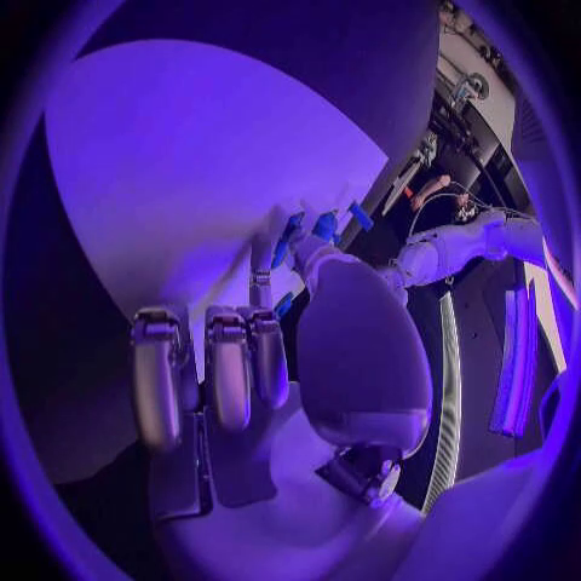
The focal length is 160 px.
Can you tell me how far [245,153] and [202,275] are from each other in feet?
0.23

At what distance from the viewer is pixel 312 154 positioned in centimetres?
10.0

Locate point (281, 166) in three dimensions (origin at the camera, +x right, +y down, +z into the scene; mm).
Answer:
(-3, -61, 90)

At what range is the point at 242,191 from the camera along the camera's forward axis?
8.3 centimetres

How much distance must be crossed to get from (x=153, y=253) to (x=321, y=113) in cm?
11.2

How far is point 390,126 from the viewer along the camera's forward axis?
0.15 meters

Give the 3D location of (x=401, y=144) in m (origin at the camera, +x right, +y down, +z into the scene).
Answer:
(0.250, -0.253, 0.249)

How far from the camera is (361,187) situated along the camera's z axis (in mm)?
236

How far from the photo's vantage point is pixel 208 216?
76mm

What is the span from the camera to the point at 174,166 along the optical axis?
4.7 centimetres

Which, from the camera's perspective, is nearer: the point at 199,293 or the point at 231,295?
the point at 199,293

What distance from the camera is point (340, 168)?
0.14 m

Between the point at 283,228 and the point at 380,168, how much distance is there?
266 mm

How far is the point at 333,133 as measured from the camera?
9.8 cm

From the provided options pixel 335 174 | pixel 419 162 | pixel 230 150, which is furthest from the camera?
pixel 419 162

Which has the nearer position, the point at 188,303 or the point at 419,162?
the point at 188,303

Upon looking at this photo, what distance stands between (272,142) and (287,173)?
0.03 metres

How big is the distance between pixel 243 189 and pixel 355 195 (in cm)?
22.6

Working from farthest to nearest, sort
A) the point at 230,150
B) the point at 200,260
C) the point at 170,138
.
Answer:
the point at 200,260
the point at 230,150
the point at 170,138

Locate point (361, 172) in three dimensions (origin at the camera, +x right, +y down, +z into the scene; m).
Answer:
(0.103, -0.129, 0.189)

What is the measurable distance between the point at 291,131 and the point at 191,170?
0.06 m

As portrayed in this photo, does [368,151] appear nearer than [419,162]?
Yes

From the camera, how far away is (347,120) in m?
0.10
